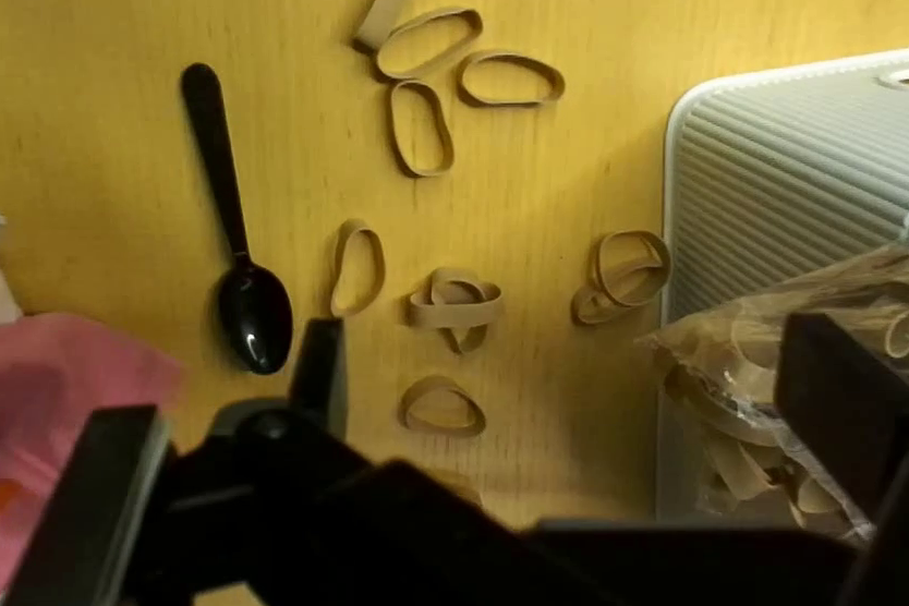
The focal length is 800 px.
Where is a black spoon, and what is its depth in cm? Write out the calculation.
Pixel: (252, 297)
Opposite edges: (193, 64), (270, 373)
Size in pixels = sqrt((270 - 193)^2 + (373 - 64)^2) = 318 px
True size: about 15.5 cm
Depth = focal length * true size / size in pixels = 800 * 15.5 / 318 = 39.0 cm
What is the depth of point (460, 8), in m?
0.373
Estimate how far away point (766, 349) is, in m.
0.281
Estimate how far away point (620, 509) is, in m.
0.517
